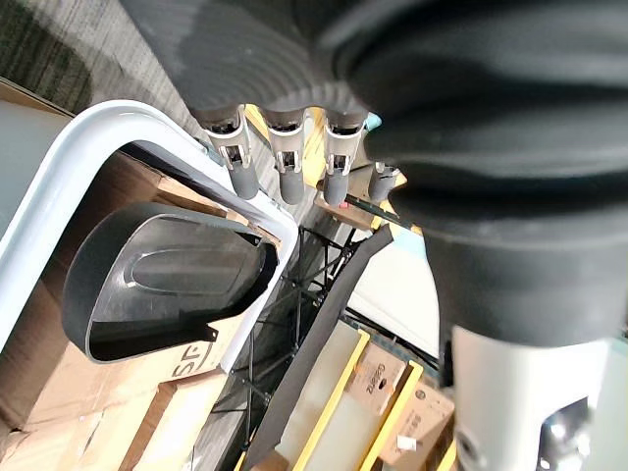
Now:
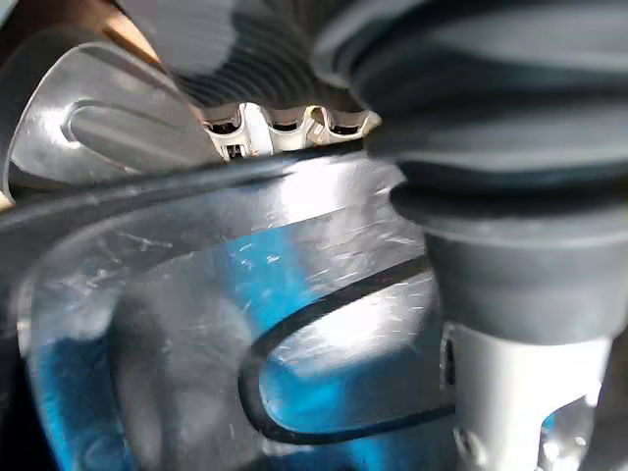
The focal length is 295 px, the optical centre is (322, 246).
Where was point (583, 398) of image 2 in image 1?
on the gripper
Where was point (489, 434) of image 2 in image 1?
on the gripper
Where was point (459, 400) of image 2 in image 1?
on the gripper
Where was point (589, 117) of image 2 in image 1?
on the gripper
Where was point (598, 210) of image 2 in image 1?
on the gripper
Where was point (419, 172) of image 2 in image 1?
on the gripper
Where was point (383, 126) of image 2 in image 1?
on the gripper
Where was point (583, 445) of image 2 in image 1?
on the gripper
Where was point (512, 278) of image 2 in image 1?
on the gripper
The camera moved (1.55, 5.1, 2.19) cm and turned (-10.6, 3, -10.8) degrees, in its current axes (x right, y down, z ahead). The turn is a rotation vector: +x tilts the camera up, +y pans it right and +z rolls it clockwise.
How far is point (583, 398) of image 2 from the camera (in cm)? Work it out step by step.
In image 1: it moves with the camera, so can't triangulate
Depth ≈ 6.0 cm
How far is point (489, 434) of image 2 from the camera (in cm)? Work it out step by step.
In image 1: it moves with the camera, so can't triangulate
Depth ≈ 6.2 cm
